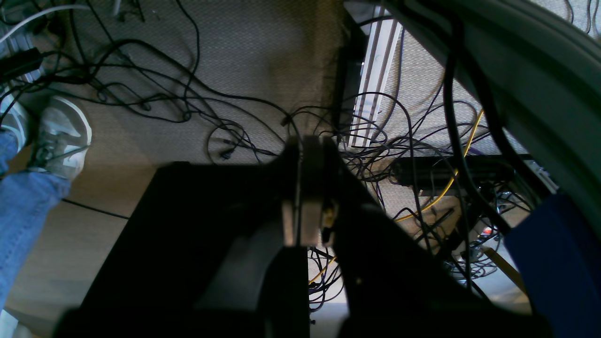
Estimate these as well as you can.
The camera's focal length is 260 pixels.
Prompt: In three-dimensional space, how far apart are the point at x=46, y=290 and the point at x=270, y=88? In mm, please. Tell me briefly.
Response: Roughly 1865 mm in a straight line.

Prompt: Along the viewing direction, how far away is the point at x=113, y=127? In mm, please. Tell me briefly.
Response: It's about 768 mm away.

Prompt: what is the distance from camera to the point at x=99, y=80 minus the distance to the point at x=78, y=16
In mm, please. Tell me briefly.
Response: That's about 104 mm.

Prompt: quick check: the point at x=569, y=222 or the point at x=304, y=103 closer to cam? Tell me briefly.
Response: The point at x=569, y=222, it seems.

